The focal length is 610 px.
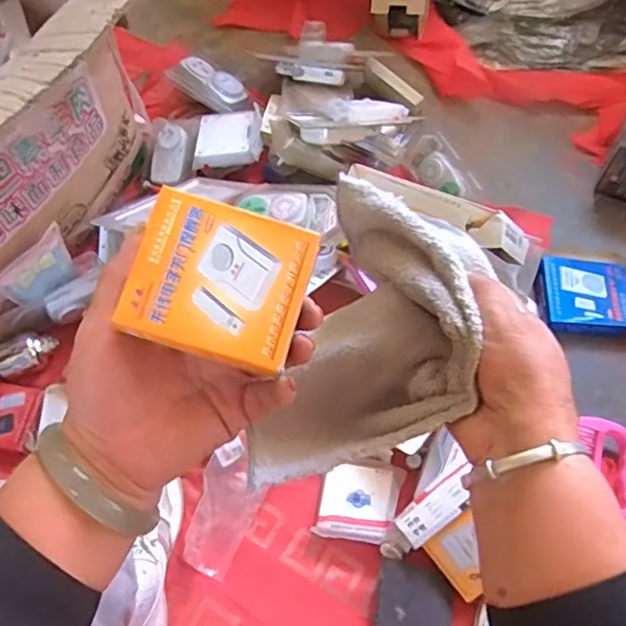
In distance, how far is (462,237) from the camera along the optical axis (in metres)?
0.37

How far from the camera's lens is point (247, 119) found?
3.244 feet

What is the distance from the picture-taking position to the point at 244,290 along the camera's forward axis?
284 millimetres

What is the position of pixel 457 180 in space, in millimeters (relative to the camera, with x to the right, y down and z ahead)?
(233, -214, 980)

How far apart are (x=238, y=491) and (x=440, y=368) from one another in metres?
0.50

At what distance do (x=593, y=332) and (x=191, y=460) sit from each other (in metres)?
0.77

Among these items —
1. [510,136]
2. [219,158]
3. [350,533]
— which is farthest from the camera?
[510,136]

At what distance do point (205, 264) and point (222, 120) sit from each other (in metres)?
0.77

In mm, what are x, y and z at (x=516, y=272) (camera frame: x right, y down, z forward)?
(307, -61, 911)

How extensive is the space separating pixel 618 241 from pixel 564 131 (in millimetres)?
242

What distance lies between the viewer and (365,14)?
1231 millimetres

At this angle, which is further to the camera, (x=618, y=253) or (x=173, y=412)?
(x=618, y=253)

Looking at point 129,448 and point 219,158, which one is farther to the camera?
point 219,158

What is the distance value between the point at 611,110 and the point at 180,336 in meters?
1.13

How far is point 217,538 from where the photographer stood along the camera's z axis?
75.8 cm

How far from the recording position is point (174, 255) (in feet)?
0.93

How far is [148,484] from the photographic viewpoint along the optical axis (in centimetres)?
30.4

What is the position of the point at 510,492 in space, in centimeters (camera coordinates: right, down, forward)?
(9.6, 8.7, 29.5)

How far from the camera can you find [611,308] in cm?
90.4

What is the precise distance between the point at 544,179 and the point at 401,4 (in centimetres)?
44.1

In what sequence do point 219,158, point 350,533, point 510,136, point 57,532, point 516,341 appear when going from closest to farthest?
point 57,532 < point 516,341 < point 350,533 < point 219,158 < point 510,136

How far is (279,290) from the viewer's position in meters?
0.28

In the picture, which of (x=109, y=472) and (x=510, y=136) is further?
(x=510, y=136)
